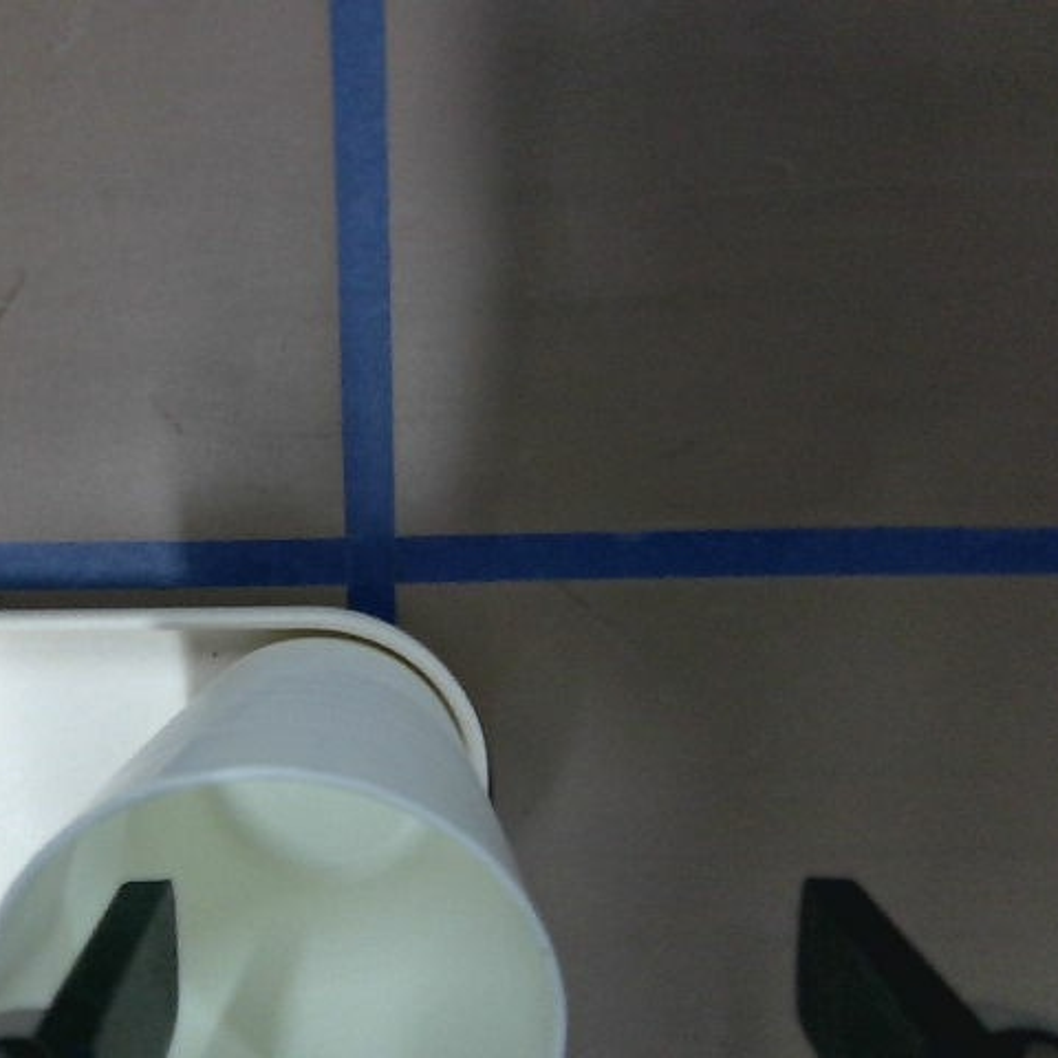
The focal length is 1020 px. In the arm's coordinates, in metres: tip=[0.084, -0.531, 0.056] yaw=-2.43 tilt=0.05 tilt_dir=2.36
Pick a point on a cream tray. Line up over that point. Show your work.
Cream tray: at (38, 664)
Where the gripper would land: (480, 781)
Gap right in the image ≈ -0.090 m
Gap up in the image ≈ 0.025 m
Image right, in the arm's axes = (cos(yaw), sin(yaw)) = (cos(-2.43), sin(-2.43)) = (-0.757, -0.653)
Image up, in the arm's axes = (-sin(yaw), cos(yaw)) = (0.653, -0.757)
Move = gap right × image right + gap up × image up = -0.090 × (-0.757, -0.653) + 0.025 × (0.653, -0.757) = (0.084, 0.040) m
Goal = tip + move = (0.084, -0.531) + (0.084, 0.040) = (0.168, -0.491) m
Distance to move = √(0.084² + 0.040²) = 0.093 m
Lined up to begin with (within 0.02 m)? 0.093 ≥ 0.02, so no
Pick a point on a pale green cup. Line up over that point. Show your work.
Pale green cup: at (303, 884)
Where the gripper would land: (480, 781)
Gap right in the image ≈ -0.038 m
Gap up in the image ≈ -0.027 m
Image right, in the arm's axes = (cos(yaw), sin(yaw)) = (cos(-2.43), sin(-2.43)) = (-0.757, -0.653)
Image up, in the arm's axes = (-sin(yaw), cos(yaw)) = (0.653, -0.757)
Move = gap right × image right + gap up × image up = -0.038 × (-0.757, -0.653) + (-0.027) × (0.653, -0.757) = (0.011, 0.045) m
Goal = tip + move = (0.084, -0.531) + (0.011, 0.045) = (0.095, -0.486) m
Distance to move = √(0.011² + 0.045²) = 0.046 m
Lined up to begin with (within 0.02 m)? 0.046 ≥ 0.02, so no
